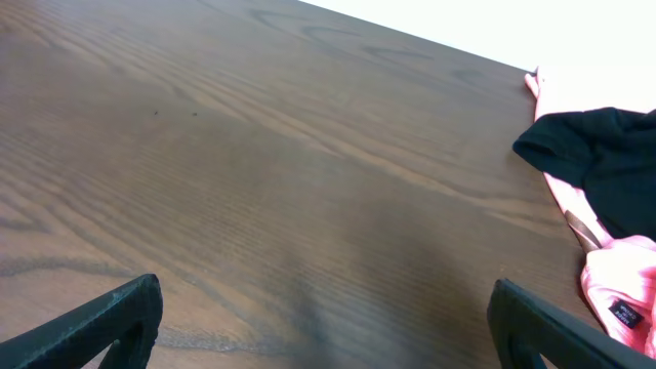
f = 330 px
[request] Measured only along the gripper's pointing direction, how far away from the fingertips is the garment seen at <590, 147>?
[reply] 255 mm
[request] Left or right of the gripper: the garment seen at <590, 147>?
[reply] Right
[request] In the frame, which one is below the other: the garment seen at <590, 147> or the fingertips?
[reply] The fingertips
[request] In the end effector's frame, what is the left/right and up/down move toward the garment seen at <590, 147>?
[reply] Right by 273 mm / down by 36 mm
